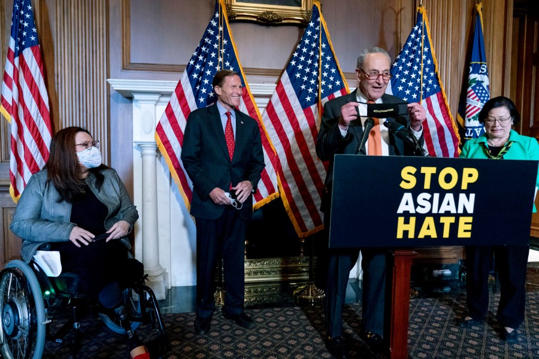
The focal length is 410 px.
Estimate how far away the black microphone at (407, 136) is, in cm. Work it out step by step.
Edges: (384, 122), (425, 155)
Actual size across the view: about 20.4 cm
Apparent size = sqrt((425 - 384)^2 + (155 - 122)^2) = 53 px
Depth = focal length * actual size / apparent size = 410 * 20.4 / 53 = 157.8 cm
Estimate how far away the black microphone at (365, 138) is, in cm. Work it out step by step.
Edges: (371, 118), (360, 154)
Actual size across the view: about 14.6 cm
Apparent size = sqrt((371 - 360)^2 + (154 - 118)^2) = 38 px
Depth = focal length * actual size / apparent size = 410 * 14.6 / 38 = 157.5 cm
